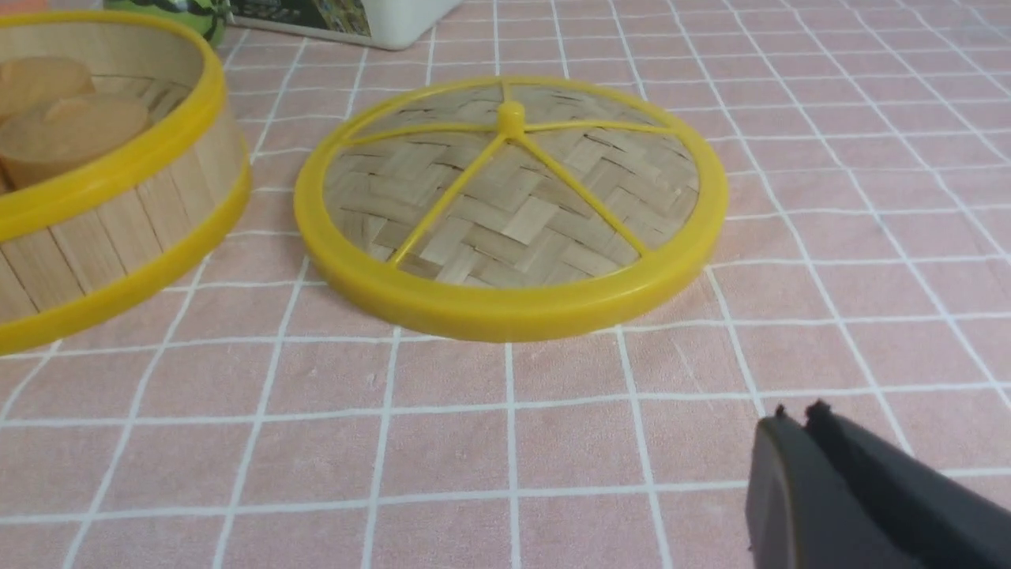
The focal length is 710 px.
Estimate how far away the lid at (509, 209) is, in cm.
35.1
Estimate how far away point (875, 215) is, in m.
0.374
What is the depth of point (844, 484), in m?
0.090
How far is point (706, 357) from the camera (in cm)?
30.1
